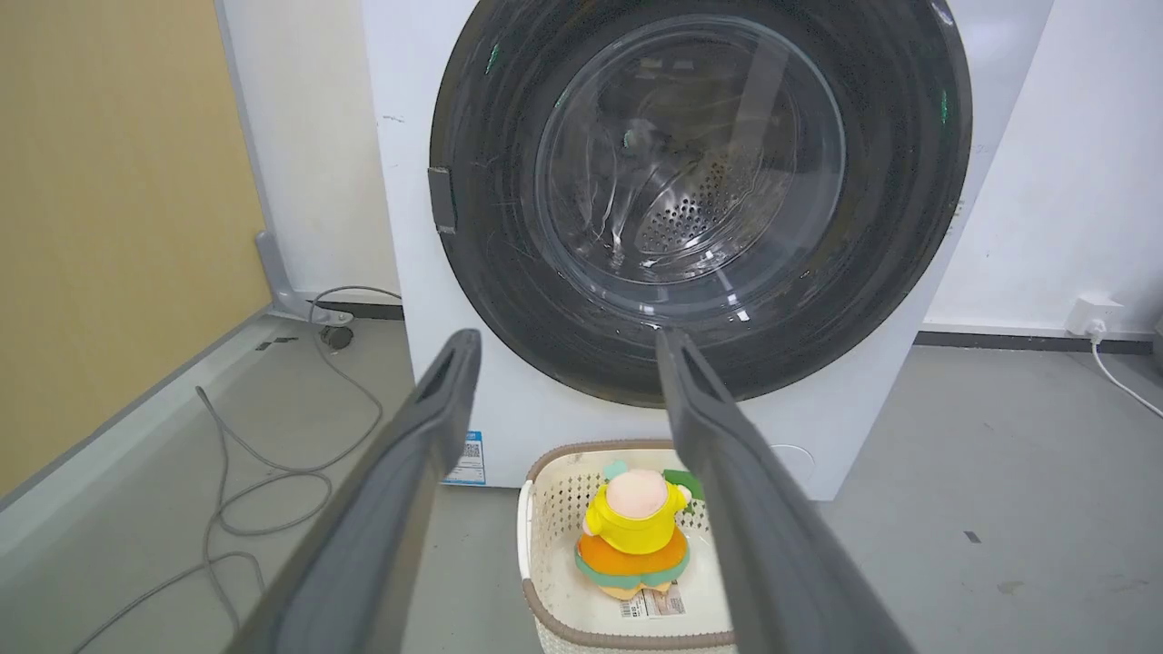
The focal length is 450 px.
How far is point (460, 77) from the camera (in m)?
0.361
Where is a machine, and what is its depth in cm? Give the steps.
Location: (692, 166)
Edges: (395, 249), (952, 249)
Size in the image = 952 - 395 = 557 px
Actual size: about 58.8 cm
Distance from the camera = focal length * actual size / size in the image = 450 * 58.8 / 557 = 47.5 cm
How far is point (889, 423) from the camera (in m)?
0.846
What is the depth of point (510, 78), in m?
0.379
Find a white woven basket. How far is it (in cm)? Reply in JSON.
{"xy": [696, 629], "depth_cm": 51.5}
